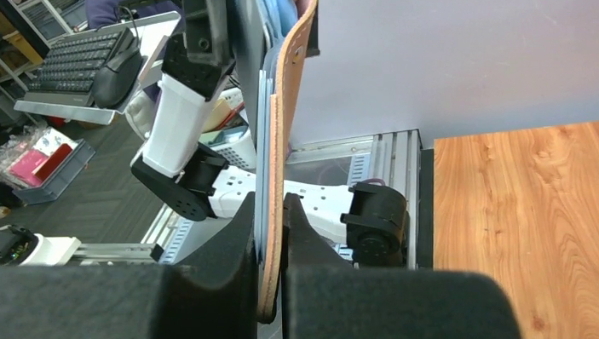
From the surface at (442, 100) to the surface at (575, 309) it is 0.38 m.
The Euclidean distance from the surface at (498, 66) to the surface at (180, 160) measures 0.53 m.
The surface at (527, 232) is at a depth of 0.51 m.
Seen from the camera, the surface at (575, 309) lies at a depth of 0.43 m.
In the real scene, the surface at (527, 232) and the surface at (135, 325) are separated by 0.59 m, point to point.
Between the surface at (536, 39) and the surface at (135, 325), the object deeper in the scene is the surface at (536, 39).
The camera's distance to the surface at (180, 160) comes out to 0.47 m.
